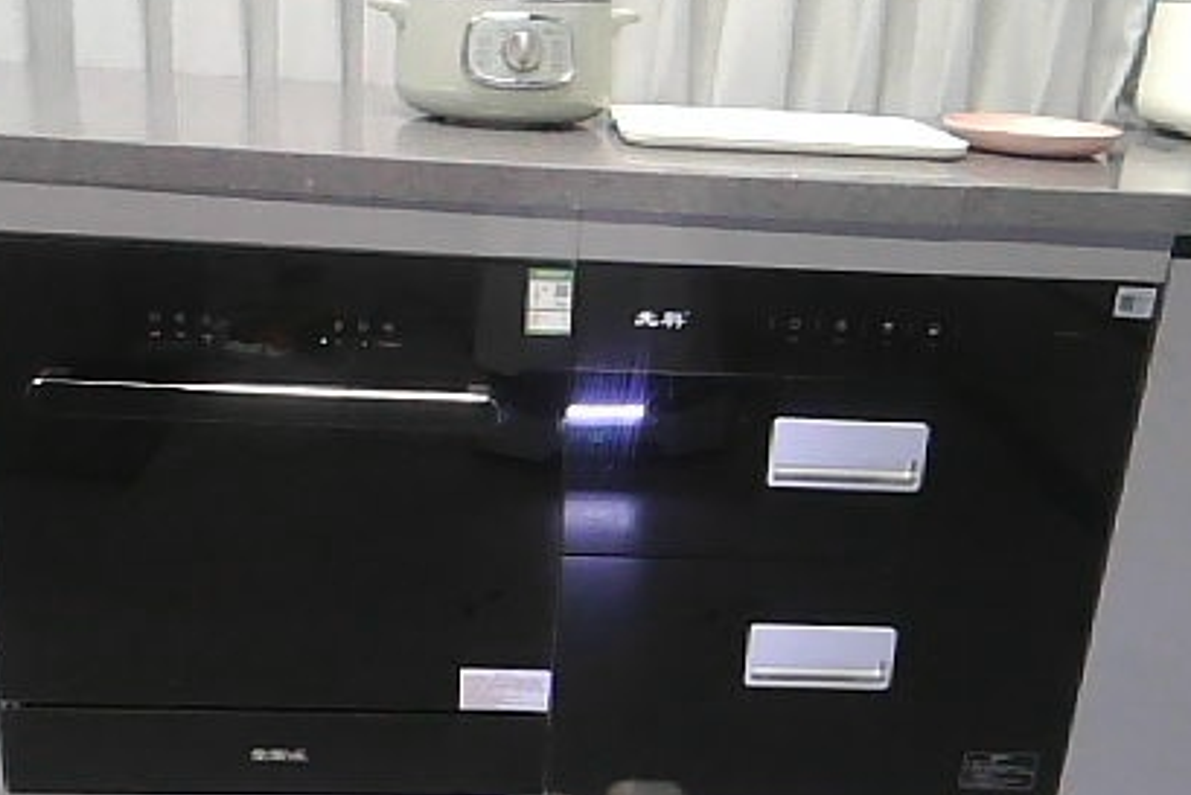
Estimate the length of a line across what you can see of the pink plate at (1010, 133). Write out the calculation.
Actual size ≈ 17.8 cm
Opposite edges: (947, 130), (1112, 140)
Size in pixels = sqrt((1112 - 947)^2 + (140 - 130)^2) = 165 px
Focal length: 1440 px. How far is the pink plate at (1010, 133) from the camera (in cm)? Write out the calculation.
Depth = focal length * actual size / size in pixels = 1440 * 17.8 / 165 = 155.3 cm
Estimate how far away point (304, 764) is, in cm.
160.5
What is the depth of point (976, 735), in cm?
164.3
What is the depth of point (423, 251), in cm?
138.7
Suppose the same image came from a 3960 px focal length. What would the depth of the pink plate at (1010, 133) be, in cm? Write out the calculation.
Depth = focal length * actual size / size in pixels = 3960 * 17.8 / 165 = 427.2 cm
